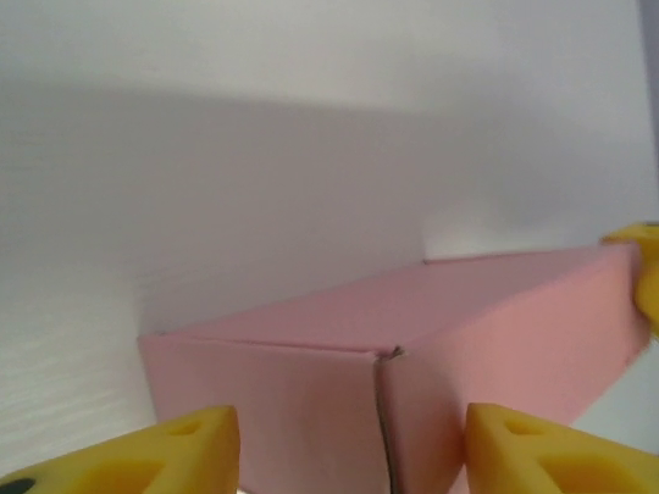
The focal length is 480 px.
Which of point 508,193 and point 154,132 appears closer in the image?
point 154,132

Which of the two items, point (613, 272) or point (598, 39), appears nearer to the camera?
point (613, 272)

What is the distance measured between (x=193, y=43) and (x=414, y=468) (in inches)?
6.03

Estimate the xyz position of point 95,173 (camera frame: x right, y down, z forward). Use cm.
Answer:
(-7.0, -2.2, 14.3)

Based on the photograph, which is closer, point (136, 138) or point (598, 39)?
point (136, 138)

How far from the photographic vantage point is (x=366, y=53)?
22.8 cm

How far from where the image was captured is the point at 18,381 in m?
0.13

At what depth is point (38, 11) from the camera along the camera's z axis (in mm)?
136

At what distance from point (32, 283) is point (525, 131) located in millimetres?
312

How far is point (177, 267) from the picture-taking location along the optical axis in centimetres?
15.9

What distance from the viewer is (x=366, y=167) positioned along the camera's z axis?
22.3 cm

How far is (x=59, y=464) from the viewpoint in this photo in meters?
0.07

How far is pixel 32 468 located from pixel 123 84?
0.12m

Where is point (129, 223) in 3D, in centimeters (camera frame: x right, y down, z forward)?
(-6.2, -0.7, 14.9)

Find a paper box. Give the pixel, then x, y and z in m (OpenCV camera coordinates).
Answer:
(508,315), at (0.038, 0.015, 0.101)

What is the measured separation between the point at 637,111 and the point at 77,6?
55.6 cm

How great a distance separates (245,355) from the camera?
0.332ft

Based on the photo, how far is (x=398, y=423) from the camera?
76 millimetres
